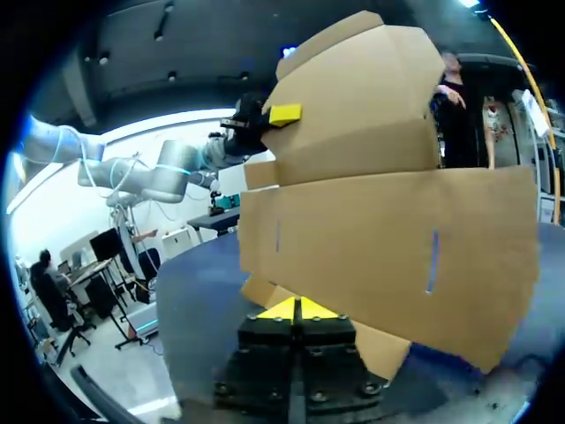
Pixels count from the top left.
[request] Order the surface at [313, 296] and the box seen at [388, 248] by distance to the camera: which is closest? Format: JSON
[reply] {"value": "box seen at [388, 248]"}
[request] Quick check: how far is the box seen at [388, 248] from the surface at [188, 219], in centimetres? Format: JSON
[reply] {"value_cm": 320.5}
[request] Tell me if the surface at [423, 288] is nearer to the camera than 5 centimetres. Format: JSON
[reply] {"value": false}
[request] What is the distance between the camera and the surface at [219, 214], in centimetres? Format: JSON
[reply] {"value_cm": 169.6}
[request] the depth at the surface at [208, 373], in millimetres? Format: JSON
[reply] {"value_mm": 134}
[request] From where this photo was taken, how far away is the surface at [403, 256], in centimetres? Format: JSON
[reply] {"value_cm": 11.6}
